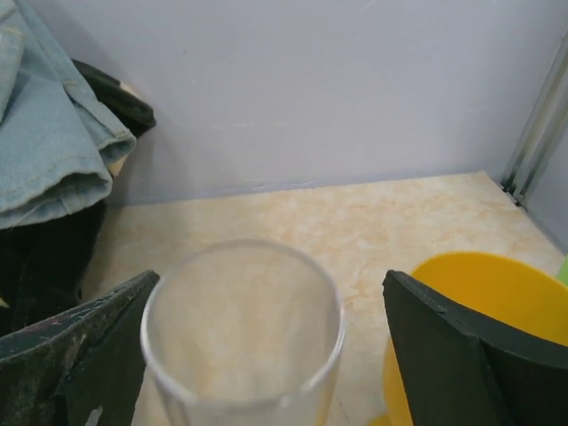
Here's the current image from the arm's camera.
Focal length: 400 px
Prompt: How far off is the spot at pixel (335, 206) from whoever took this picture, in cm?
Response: That's 46.9 centimetres.

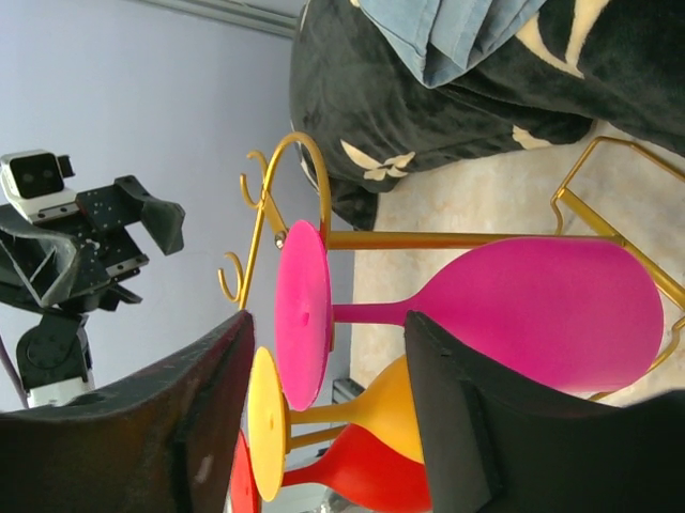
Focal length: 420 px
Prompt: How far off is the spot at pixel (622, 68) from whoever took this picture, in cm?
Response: That's 27.5 centimetres.

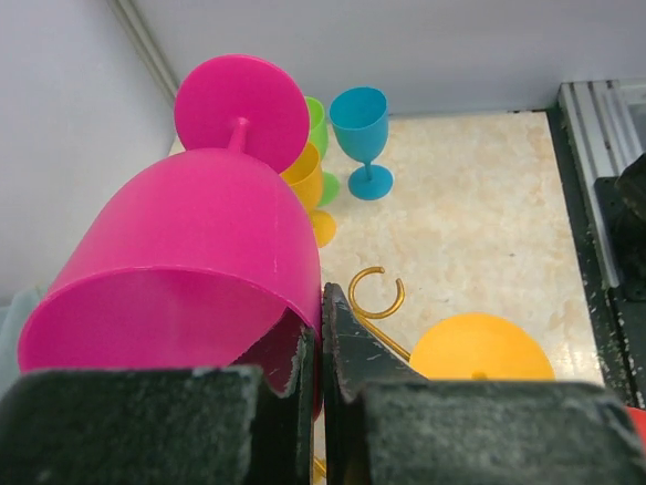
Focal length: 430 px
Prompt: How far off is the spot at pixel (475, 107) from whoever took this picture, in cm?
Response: That's 80.2 centimetres.

